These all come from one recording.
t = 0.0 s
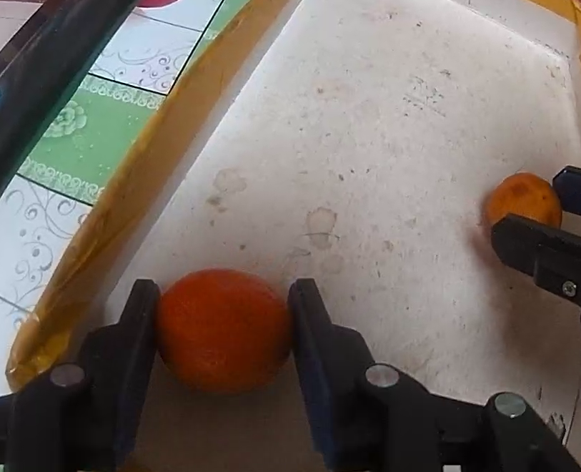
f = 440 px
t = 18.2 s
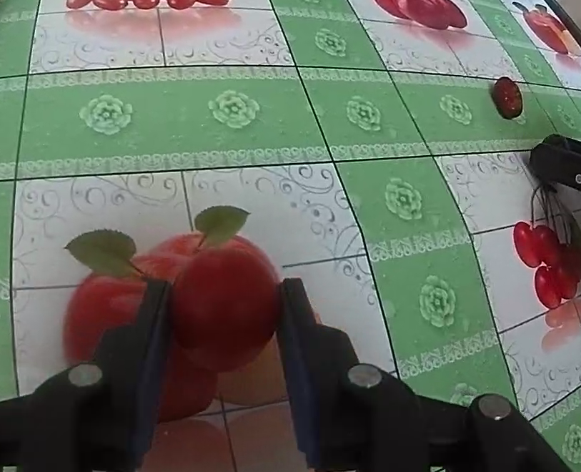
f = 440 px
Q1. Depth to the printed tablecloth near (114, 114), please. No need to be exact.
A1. 7 inches

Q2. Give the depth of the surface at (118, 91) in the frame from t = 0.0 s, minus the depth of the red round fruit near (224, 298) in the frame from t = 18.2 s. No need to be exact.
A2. 3 inches

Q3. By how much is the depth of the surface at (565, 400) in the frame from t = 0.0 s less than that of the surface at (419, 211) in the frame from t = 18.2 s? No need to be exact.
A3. 2 inches

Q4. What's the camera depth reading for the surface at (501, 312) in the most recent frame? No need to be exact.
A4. 7 inches

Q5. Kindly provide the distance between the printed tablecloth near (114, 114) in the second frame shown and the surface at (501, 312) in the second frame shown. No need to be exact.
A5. 8 inches

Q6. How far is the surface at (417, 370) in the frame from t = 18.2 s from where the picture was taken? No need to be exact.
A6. 6 inches

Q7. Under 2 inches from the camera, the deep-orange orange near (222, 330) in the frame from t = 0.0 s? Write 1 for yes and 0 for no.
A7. 0

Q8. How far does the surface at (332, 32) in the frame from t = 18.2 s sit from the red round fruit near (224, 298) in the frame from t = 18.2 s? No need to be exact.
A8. 8 inches

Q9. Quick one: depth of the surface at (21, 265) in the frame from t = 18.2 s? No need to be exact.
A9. 5 inches

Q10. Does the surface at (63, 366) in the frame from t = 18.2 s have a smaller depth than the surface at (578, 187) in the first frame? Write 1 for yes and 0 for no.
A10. 1

